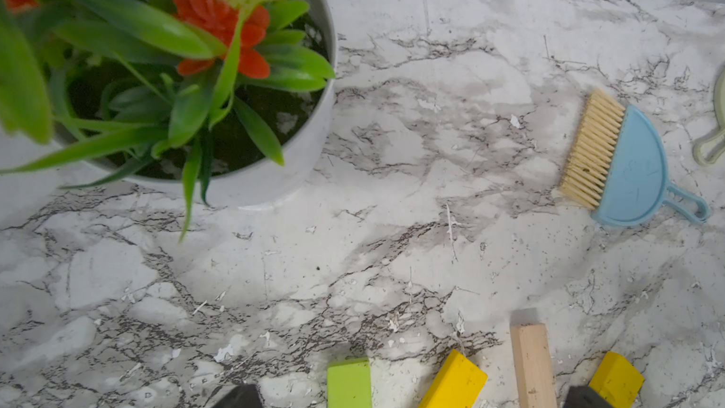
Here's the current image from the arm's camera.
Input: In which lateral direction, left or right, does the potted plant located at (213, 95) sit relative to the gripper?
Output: It's left for the potted plant located at (213, 95).
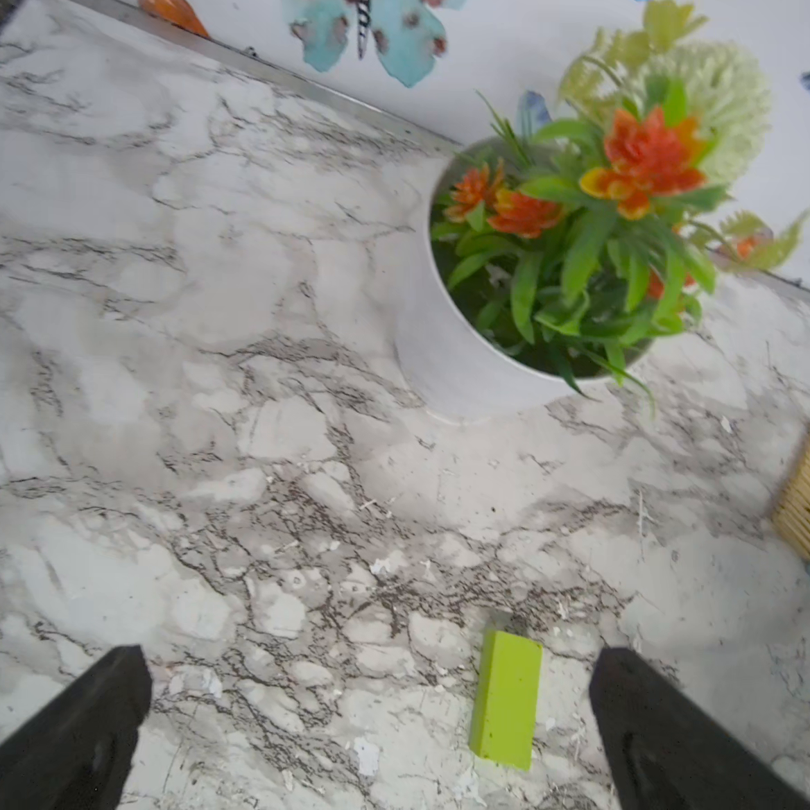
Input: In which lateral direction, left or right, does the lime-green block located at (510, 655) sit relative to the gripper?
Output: It's right for the lime-green block located at (510, 655).
